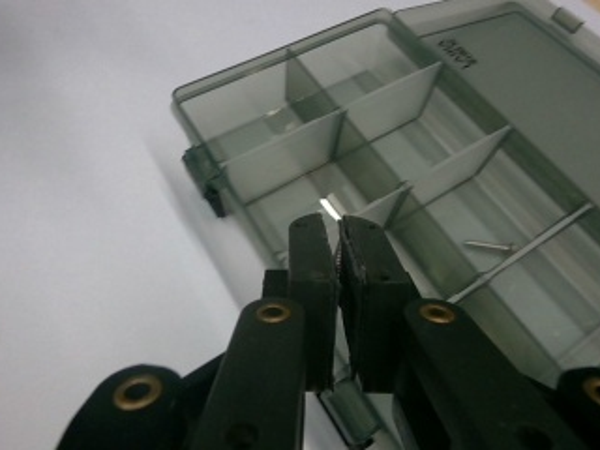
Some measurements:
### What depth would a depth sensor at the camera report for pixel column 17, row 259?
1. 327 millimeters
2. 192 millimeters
2

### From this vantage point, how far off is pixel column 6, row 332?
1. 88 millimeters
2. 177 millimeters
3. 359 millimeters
2

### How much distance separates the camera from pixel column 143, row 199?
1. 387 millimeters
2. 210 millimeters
2

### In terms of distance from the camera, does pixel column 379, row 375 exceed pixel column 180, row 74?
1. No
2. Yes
1

